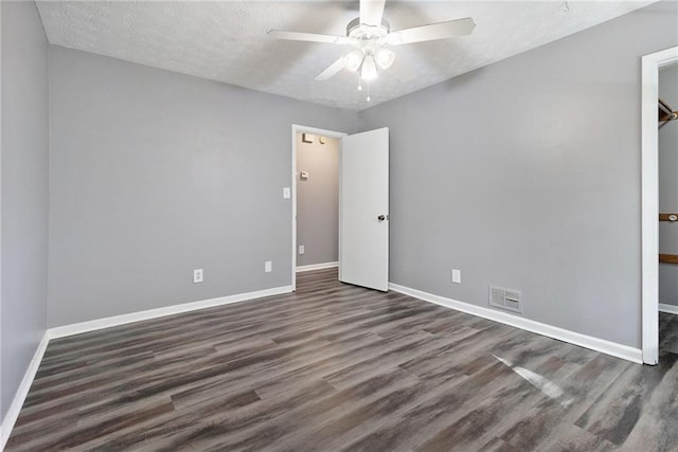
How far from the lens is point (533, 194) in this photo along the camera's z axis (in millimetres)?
2615

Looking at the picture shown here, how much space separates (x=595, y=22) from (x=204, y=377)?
361 centimetres

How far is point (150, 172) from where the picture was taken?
2904 mm

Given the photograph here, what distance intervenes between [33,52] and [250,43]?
138 cm

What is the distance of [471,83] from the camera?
3.03 metres

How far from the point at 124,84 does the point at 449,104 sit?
3.11 metres

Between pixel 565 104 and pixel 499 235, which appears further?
pixel 499 235

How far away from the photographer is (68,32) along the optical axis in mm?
2301

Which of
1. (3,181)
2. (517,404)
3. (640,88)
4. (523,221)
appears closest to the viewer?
(3,181)

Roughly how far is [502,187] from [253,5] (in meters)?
2.47

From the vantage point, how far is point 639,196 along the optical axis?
2.09 metres

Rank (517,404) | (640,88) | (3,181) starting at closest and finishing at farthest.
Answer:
(3,181)
(517,404)
(640,88)

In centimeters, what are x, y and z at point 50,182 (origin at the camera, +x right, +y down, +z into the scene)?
(-229, -34, 245)

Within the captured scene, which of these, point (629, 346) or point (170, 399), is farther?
point (629, 346)

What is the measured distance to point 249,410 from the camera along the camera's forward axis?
5.19ft

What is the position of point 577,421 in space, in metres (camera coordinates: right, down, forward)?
(1.16, 0.95, 1.50)

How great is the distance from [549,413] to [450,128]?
2.58m

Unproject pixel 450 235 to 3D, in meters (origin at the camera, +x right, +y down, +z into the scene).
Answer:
(1.18, 0.10, 3.26)

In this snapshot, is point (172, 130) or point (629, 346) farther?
point (172, 130)

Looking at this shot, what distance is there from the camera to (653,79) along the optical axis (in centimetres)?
203

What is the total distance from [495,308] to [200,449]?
8.50ft

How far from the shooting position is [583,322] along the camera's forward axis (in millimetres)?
2355

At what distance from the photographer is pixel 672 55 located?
196cm
